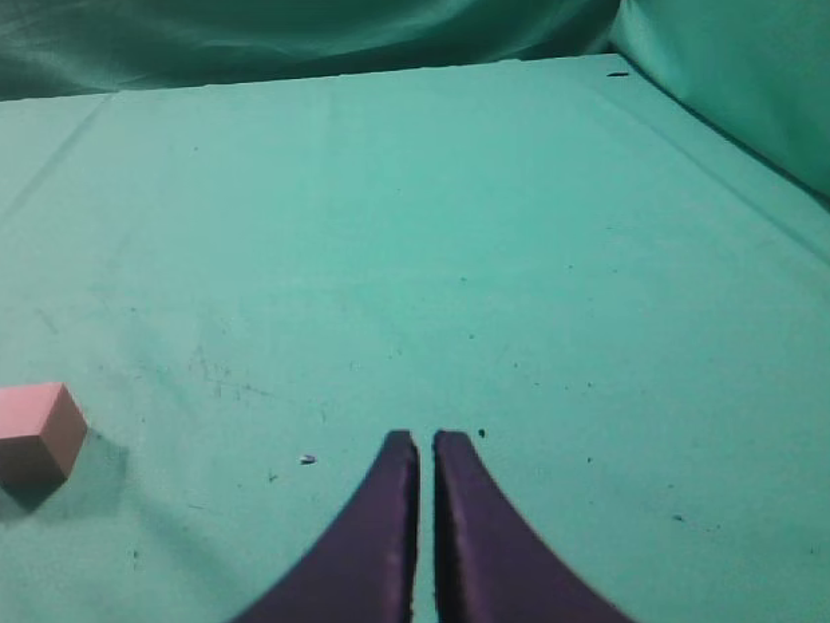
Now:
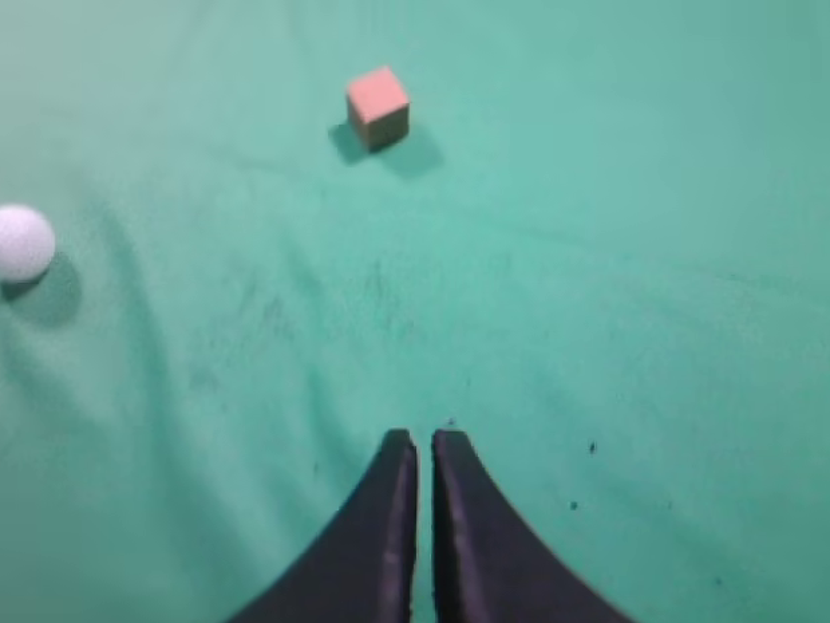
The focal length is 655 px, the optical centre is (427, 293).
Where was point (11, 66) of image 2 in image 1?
out of view
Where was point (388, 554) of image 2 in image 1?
on the gripper
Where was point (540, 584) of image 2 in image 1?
on the gripper
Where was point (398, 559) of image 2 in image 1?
on the gripper
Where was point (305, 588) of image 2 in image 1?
on the gripper
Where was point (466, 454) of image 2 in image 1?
on the gripper
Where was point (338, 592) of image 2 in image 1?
on the gripper
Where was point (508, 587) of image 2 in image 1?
on the gripper
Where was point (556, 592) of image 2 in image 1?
on the gripper
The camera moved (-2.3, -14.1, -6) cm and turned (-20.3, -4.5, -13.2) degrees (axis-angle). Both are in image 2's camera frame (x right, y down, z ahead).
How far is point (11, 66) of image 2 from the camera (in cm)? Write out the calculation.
Match in image 1: out of view, so can't triangulate
Estimated depth ≈ 35.1 cm
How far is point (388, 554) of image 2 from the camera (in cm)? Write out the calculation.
Match in image 1: it moves with the camera, so can't triangulate
Estimated depth ≈ 7.7 cm
